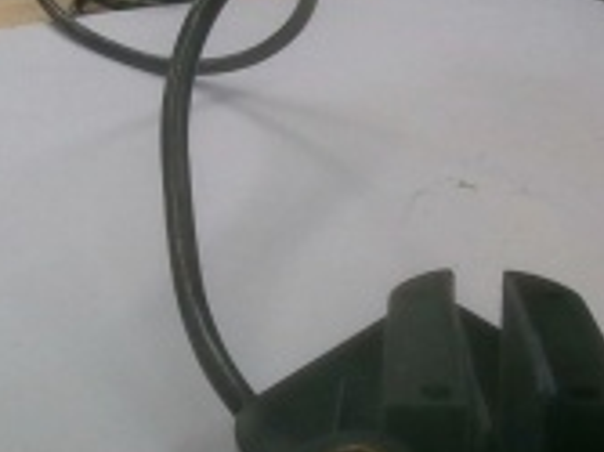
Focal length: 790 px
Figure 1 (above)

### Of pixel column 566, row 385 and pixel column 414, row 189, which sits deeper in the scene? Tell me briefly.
The farther one is pixel column 414, row 189.

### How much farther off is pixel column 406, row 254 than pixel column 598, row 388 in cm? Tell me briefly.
Close to 19.8 cm.

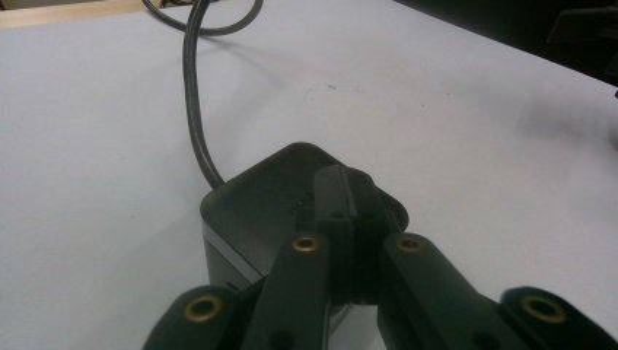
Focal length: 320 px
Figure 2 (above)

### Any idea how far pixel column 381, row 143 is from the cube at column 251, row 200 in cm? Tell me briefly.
About 15.7 cm apart.

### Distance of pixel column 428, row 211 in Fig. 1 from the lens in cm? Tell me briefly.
Roughly 30.1 cm.

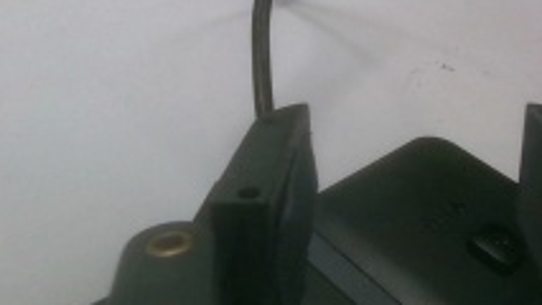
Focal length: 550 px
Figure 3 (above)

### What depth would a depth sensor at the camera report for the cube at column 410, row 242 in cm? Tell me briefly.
It's roughly 13.0 cm from the lens.

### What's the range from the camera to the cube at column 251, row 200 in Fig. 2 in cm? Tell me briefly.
Looks like 11.2 cm.

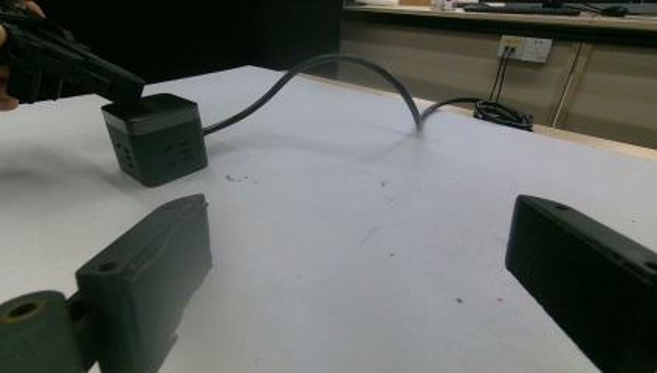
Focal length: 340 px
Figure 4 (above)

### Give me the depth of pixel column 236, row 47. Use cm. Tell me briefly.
The camera is 93.2 cm from pixel column 236, row 47.

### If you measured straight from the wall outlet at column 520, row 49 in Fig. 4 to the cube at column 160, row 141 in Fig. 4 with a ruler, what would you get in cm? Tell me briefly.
Roughly 135.2 cm in a straight line.

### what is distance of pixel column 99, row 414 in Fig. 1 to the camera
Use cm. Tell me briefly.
About 20.3 cm from the camera.

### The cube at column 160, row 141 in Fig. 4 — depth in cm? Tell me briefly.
Roughly 25.9 cm.

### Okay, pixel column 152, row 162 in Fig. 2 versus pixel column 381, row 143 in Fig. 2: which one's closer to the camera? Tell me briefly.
That would be pixel column 152, row 162 in Fig. 2.

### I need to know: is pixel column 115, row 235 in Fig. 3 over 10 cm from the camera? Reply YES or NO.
YES.

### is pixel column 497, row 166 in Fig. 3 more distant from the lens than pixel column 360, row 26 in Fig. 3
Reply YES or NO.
NO.

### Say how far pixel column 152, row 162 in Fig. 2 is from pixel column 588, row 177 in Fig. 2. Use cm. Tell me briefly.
Close to 33.4 cm.

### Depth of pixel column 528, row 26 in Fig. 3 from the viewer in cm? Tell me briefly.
Maybe 37.7 cm.

